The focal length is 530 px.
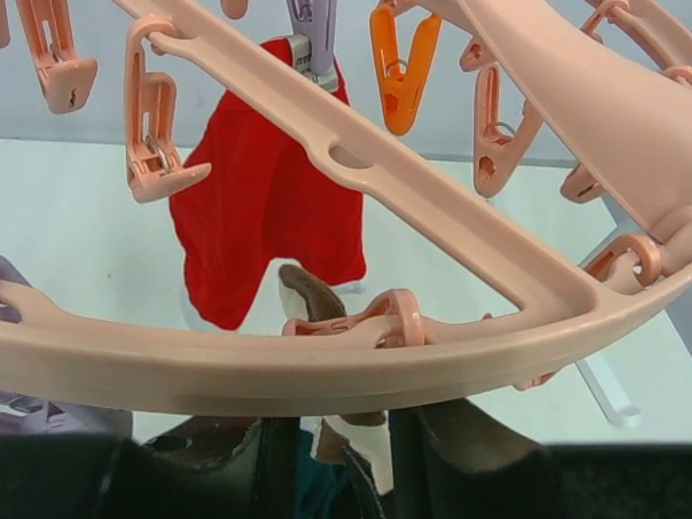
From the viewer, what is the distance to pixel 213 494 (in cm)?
4.8

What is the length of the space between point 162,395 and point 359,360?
0.097 feet

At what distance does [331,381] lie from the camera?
3.17 inches

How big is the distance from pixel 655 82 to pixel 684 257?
0.044 meters

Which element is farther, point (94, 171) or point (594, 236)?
point (594, 236)

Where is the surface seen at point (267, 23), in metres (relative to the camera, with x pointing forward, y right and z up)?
(0.620, -0.092, 0.276)

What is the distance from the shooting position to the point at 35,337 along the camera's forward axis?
72 millimetres

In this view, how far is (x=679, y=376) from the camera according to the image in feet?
2.367

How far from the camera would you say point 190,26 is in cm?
13.3

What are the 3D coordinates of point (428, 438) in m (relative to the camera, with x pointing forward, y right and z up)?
(0.078, 0.012, -0.027)

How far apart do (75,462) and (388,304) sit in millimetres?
69

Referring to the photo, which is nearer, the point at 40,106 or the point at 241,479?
the point at 241,479

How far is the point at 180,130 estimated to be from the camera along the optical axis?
720 millimetres

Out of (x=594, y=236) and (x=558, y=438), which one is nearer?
(x=558, y=438)

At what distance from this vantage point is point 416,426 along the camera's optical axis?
0.281 ft

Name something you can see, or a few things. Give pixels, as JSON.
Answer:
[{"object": "hanger", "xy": [426, 201]}]

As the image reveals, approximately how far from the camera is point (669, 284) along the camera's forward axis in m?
0.108

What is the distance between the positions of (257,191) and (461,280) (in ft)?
1.470
